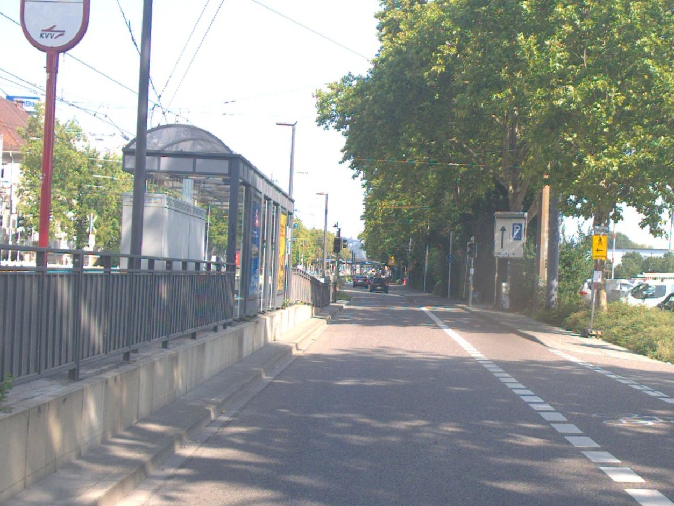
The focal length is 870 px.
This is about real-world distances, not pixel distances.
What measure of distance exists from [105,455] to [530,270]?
31.8 meters

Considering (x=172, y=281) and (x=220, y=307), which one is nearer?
(x=172, y=281)

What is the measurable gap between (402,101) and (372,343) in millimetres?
20793

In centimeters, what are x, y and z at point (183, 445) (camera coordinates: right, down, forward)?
(-130, 156, 747)

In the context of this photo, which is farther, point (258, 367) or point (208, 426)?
point (258, 367)

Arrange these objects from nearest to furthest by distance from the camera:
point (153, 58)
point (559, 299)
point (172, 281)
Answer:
1. point (153, 58)
2. point (172, 281)
3. point (559, 299)

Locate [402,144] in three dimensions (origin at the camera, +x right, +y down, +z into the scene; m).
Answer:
(2.79, -4.41, 37.14)

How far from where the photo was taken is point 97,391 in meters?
6.73

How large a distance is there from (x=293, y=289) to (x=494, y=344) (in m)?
6.55

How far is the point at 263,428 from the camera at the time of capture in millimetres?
8191

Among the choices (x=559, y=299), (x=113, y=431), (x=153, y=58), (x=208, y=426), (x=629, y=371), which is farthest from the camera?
(x=559, y=299)

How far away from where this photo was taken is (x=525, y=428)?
8.42 metres

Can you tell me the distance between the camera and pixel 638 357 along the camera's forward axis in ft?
55.7

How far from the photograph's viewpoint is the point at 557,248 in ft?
109

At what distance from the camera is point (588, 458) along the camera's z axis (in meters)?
6.93

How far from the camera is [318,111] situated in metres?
42.6

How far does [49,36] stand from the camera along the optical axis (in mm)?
6948

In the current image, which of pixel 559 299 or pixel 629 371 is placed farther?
pixel 559 299

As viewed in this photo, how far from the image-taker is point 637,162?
2172cm

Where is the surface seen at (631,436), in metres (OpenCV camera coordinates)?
(2.77, 1.65, 7.95)

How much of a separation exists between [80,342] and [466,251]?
1848 inches

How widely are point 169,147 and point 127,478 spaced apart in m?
8.55

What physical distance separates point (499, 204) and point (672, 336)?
29.3 meters
